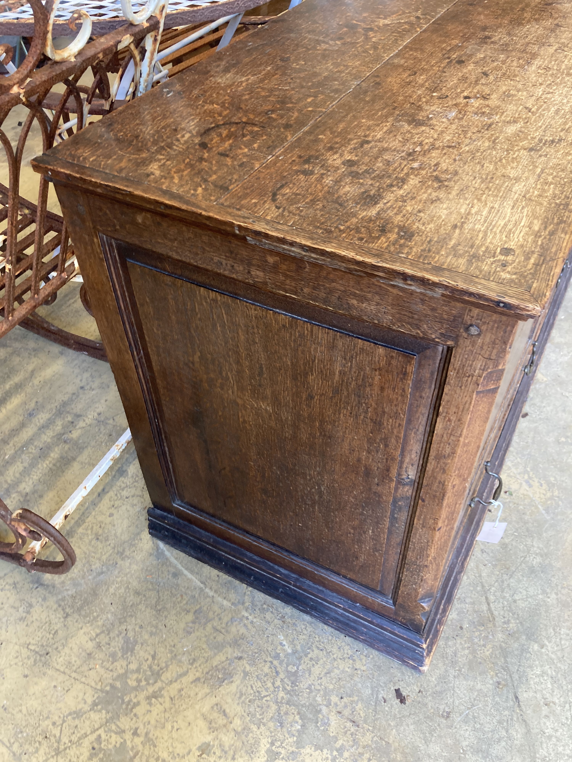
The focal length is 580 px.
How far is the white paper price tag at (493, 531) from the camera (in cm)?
140.6
